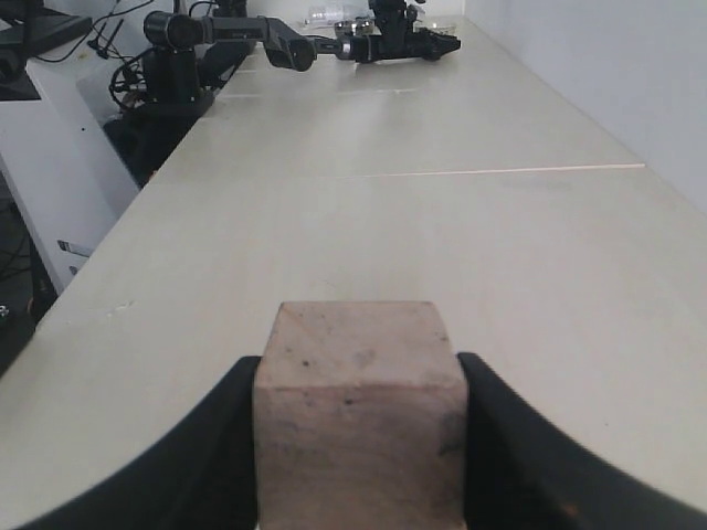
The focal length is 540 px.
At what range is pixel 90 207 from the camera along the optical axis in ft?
4.487

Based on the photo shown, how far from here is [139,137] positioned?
123.1 centimetres

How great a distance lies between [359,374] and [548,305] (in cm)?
42.5

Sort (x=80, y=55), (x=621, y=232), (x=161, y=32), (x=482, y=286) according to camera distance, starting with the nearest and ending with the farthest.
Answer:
1. (x=482, y=286)
2. (x=621, y=232)
3. (x=161, y=32)
4. (x=80, y=55)

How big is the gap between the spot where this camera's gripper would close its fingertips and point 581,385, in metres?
0.339

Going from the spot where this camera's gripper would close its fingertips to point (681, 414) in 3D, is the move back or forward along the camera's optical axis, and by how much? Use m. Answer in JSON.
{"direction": "forward", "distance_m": 0.259}

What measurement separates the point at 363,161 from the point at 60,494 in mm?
561

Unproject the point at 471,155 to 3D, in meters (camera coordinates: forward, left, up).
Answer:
(0.789, -0.172, 0.130)

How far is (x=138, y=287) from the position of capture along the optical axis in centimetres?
54.6

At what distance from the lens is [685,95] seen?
0.634m

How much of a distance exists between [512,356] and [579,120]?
0.583 metres

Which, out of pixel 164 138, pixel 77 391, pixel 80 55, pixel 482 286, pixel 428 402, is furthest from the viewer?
pixel 80 55

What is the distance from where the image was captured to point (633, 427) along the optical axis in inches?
14.64

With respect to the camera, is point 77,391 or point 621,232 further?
point 621,232

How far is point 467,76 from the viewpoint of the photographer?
1143mm

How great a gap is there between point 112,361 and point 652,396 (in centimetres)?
41.8

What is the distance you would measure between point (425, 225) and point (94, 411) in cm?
37.8

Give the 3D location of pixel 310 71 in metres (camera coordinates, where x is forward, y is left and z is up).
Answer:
(1.283, 0.096, 0.409)

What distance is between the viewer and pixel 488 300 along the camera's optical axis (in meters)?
0.497

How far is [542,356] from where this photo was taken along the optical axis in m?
0.434

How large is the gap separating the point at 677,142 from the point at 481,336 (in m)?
0.392

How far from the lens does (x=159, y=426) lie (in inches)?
15.51

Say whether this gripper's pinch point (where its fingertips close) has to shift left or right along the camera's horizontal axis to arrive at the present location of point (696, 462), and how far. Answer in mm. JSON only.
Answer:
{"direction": "right", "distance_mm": 216}

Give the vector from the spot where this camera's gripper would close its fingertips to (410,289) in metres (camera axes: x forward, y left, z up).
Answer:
(0.399, -0.054, -0.009)

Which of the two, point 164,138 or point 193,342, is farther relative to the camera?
point 164,138

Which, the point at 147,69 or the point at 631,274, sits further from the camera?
the point at 147,69

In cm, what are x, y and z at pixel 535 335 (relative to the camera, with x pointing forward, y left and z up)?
(45.5, -15.3, -7.5)
